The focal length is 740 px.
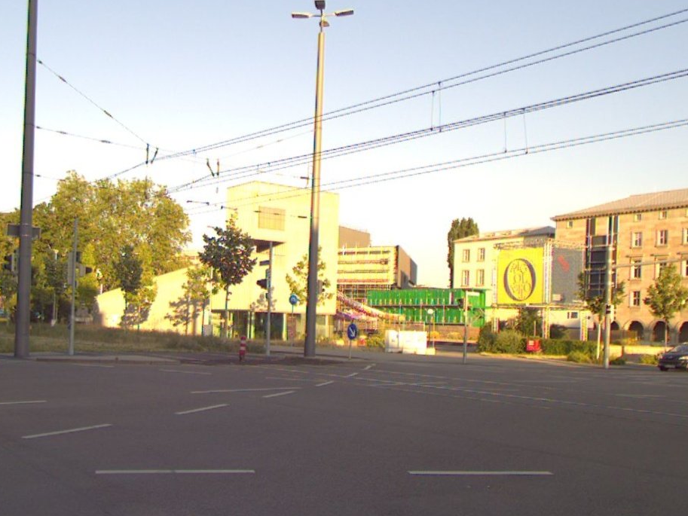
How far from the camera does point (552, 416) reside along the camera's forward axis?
12076mm

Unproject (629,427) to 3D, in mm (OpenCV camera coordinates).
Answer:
(3976, 2331, 11266)

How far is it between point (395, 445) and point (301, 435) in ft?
3.64

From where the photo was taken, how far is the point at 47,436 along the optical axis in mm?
7983

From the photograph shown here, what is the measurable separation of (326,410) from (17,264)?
50.7 ft

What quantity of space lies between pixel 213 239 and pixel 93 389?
23041 mm

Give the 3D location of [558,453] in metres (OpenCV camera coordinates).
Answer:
(2.33, 2.09, 8.64)

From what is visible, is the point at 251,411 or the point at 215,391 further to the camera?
the point at 215,391

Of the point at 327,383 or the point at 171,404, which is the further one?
the point at 327,383

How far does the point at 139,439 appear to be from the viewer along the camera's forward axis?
8.06 meters

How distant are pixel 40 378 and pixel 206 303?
140 feet

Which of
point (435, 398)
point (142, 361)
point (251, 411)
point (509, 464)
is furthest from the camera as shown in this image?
point (142, 361)

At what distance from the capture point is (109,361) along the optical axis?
19586mm

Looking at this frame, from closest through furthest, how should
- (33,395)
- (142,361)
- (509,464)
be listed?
(509,464), (33,395), (142,361)

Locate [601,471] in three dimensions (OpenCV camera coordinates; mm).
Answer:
(2492, 2041, 7761)

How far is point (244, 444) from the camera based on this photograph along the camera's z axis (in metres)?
8.15

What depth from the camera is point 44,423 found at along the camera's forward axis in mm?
8875

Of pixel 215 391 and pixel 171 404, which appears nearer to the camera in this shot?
pixel 171 404

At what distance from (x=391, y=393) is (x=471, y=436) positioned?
4888mm

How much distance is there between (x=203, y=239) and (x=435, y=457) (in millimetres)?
28198

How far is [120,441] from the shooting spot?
26.0 ft

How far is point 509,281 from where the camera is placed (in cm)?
6394

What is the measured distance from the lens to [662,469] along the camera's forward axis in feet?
26.7
